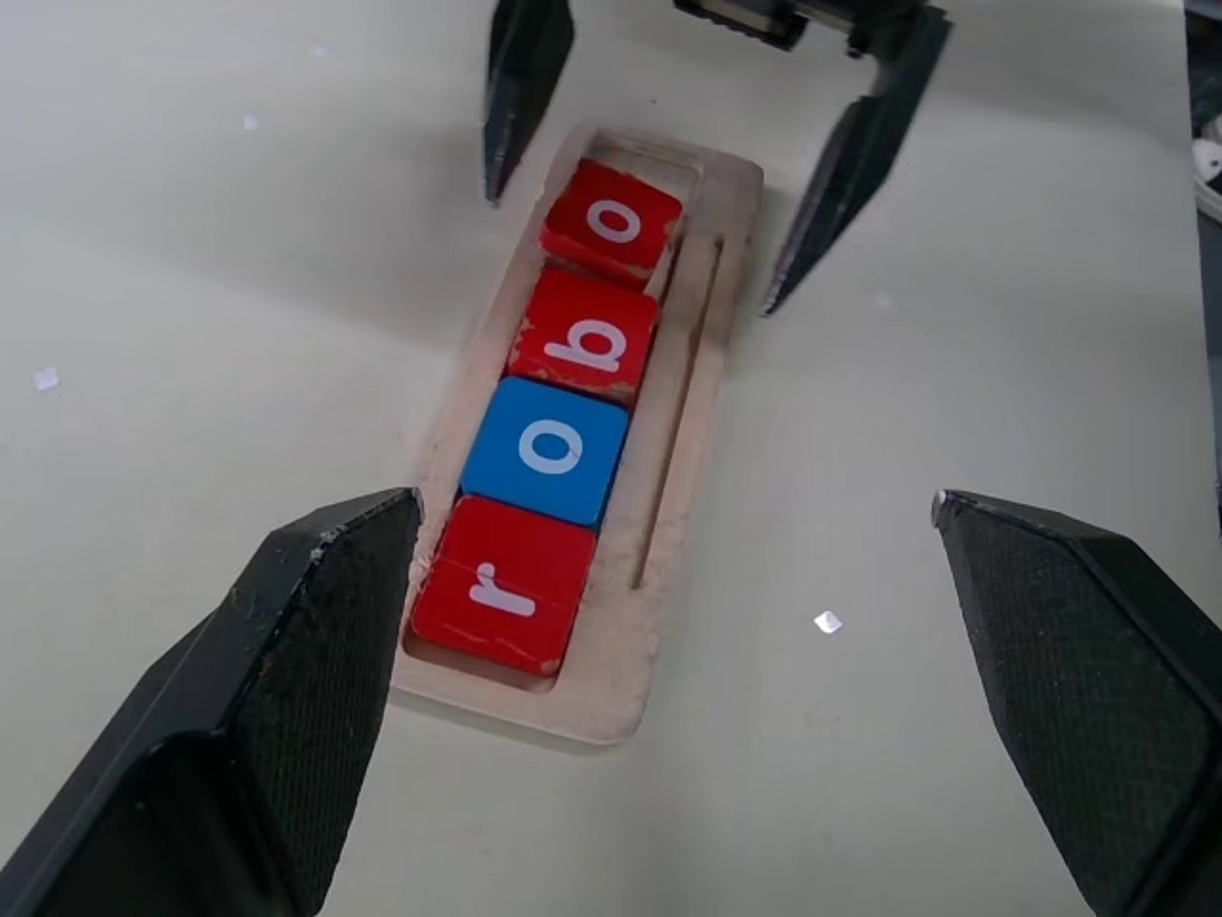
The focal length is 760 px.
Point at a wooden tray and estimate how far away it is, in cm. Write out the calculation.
Position in the image: (674, 480)
Edge pixels: (452, 399), (701, 458)
Apparent size = √((701 - 452)² + (458 - 399)²) = 256 px
True size ≈ 6.0 cm
Depth = focal length · true size / apparent size = 760 · 6.0 / 256 = 17.8 cm
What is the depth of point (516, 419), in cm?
17.0
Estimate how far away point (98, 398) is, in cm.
17.2
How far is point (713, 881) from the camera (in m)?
0.140
